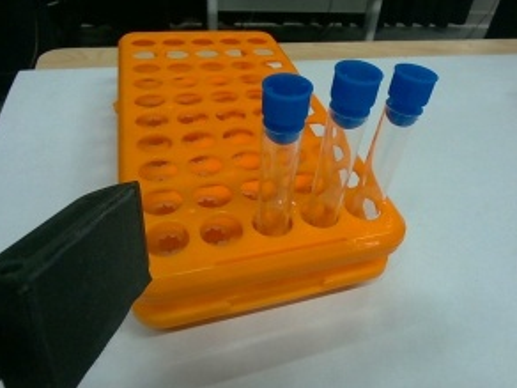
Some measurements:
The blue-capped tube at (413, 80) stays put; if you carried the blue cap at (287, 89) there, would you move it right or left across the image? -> right
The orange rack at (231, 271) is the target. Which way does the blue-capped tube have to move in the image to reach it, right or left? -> left
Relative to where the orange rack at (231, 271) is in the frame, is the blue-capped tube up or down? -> up
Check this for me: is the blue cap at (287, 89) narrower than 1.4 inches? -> yes
